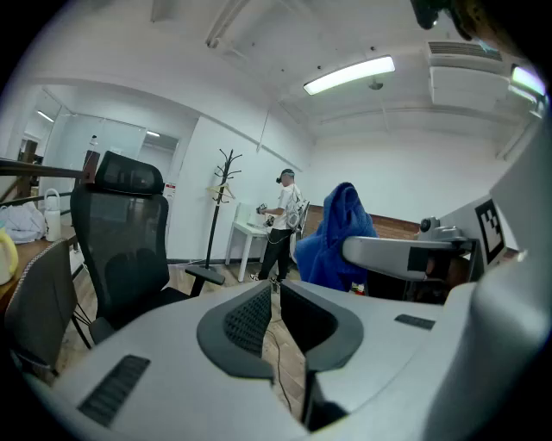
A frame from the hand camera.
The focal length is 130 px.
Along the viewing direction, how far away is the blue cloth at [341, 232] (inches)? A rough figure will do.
~5 in
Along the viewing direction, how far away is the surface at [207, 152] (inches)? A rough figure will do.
~63 in
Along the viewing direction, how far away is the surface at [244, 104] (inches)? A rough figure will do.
~67 in
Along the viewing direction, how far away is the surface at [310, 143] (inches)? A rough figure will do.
~115 in
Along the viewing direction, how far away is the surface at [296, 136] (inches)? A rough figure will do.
~101 in
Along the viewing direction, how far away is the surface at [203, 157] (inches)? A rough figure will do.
~62 in
